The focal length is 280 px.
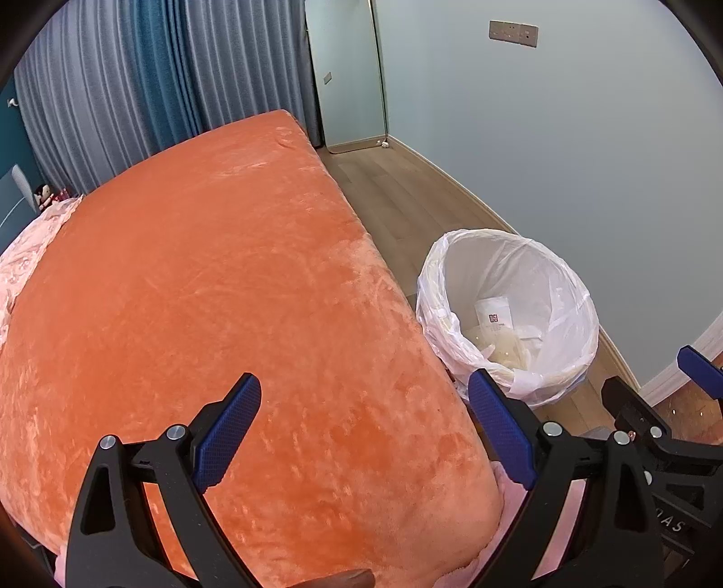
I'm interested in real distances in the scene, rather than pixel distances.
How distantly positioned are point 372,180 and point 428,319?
1.434 meters

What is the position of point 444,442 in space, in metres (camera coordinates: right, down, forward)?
(0.079, 0.142, 0.234)

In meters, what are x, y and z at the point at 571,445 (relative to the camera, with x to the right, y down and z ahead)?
(0.061, 0.044, 0.054)

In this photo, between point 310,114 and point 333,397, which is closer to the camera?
point 333,397

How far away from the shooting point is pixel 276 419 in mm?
255

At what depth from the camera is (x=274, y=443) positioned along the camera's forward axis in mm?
237

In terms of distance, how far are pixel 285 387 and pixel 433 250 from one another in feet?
0.820

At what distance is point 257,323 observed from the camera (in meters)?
0.338

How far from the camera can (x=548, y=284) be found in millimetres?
371

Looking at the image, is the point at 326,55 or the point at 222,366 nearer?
the point at 222,366

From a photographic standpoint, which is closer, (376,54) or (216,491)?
(216,491)

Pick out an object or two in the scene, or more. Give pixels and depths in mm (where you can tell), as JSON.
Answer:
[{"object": "curtains", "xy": [113, 82]}, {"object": "orange plush cover", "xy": [204, 281], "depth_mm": 398}]

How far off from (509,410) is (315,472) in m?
0.211

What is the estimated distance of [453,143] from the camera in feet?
4.161

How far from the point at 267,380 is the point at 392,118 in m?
2.052

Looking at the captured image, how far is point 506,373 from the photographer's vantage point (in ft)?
0.775

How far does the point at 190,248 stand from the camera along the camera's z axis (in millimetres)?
461

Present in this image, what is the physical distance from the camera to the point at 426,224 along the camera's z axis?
125.1cm
